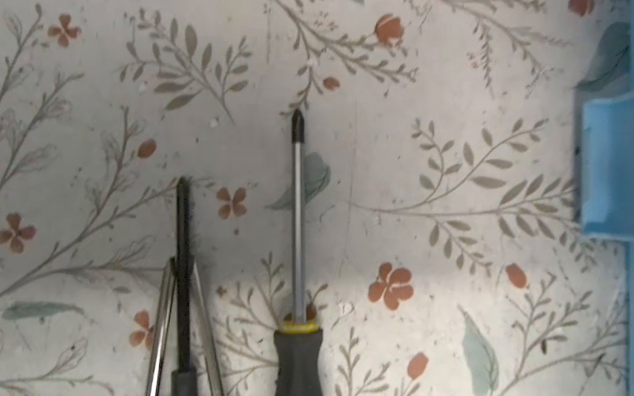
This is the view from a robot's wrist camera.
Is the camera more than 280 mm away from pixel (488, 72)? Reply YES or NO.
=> NO
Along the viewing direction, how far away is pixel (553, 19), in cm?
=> It's roughly 17.4 cm from the lens.
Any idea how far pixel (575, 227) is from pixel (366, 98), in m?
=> I'd say 0.093 m.
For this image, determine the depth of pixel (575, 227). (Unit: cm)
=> The depth is 17.2 cm.
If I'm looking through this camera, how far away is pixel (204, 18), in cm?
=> It's roughly 19.2 cm from the lens.
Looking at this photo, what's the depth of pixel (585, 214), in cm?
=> Maybe 16.4 cm.
